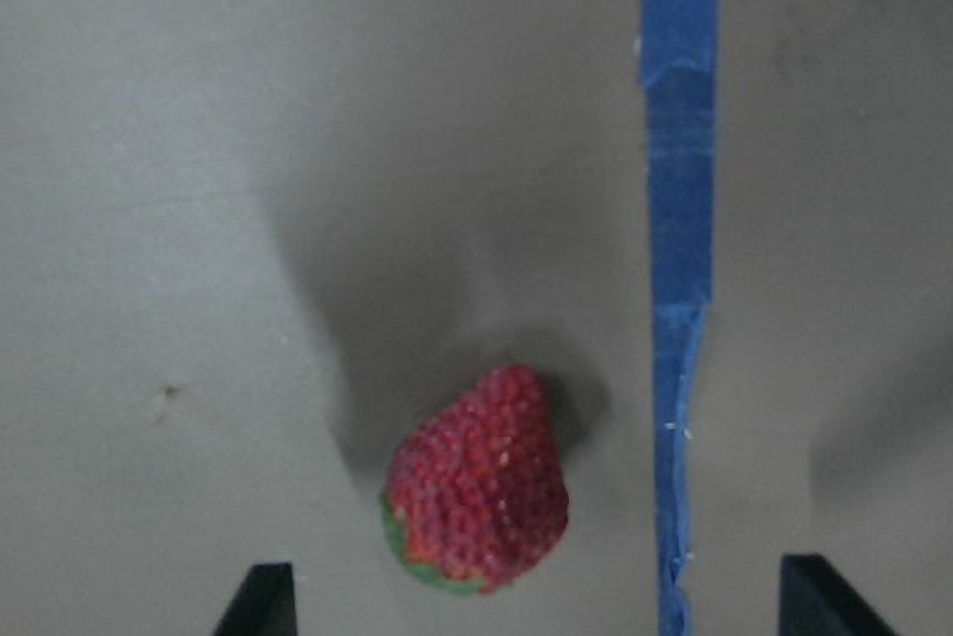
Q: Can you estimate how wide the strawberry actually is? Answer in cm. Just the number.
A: 3
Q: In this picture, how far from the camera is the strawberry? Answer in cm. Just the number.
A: 13
